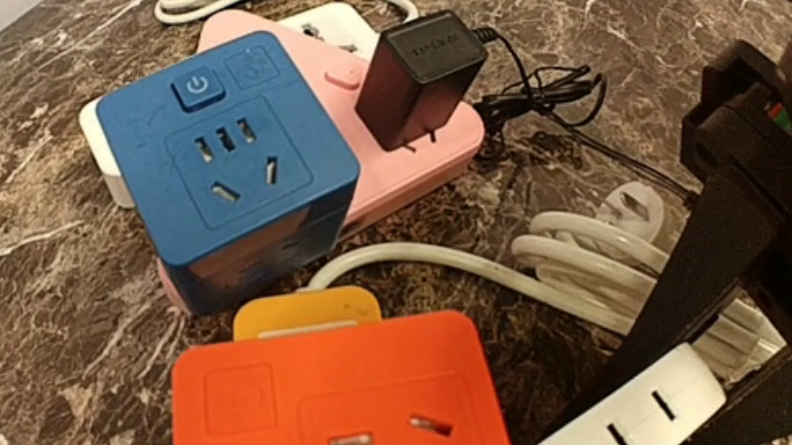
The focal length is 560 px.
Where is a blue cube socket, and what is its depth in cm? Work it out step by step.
Location: (240, 171)
Opposite edges: (140, 214), (329, 119)
Size in pixels = sqrt((329 - 140)**2 + (214 - 119)**2) = 212 px
Actual size ~ 5.7 cm
Depth = focal length * actual size / size in pixels = 560 * 5.7 / 212 = 15.1 cm
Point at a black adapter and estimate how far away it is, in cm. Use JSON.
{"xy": [427, 61], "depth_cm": 18.2}
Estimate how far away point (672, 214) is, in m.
0.240
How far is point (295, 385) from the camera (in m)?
0.098
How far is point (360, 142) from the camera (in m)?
0.223
